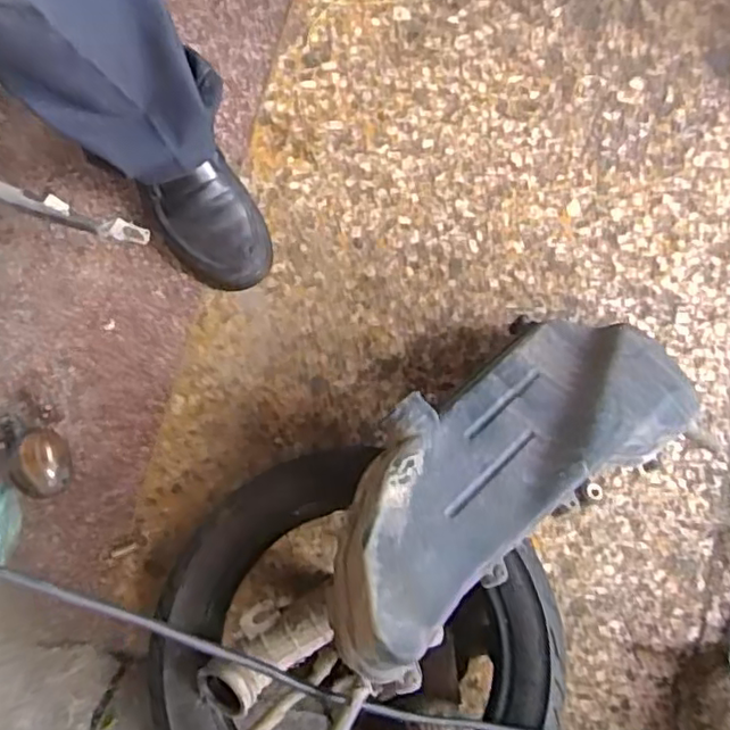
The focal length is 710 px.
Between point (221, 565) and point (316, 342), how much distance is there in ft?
0.823

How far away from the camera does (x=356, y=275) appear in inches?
30.90

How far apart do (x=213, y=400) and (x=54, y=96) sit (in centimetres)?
32.4

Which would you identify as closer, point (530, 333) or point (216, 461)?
point (530, 333)

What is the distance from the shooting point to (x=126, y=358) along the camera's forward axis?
2.503 feet

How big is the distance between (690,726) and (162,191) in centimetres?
76.2

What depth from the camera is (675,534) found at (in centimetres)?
74.3

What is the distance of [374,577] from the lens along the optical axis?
464mm

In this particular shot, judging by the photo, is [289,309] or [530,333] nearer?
[530,333]

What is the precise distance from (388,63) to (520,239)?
26.3 cm

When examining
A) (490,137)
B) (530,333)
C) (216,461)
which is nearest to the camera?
(530,333)

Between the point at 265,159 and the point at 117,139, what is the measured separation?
0.189m

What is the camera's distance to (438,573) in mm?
478

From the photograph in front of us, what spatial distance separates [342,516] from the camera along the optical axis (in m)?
0.514

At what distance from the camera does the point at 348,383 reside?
76.2cm

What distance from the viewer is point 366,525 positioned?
19.24 inches

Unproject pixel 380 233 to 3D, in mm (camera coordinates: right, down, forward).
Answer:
(17, -146, 792)

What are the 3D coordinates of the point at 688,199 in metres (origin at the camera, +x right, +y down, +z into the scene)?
(0.369, -0.189, 0.814)

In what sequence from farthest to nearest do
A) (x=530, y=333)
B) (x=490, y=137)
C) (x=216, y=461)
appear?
(x=490, y=137), (x=216, y=461), (x=530, y=333)

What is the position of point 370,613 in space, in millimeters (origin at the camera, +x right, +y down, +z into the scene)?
(3, 160, 459)

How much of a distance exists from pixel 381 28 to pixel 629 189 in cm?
34.6

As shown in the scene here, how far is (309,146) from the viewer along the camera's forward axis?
0.812 meters

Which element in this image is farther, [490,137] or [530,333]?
[490,137]
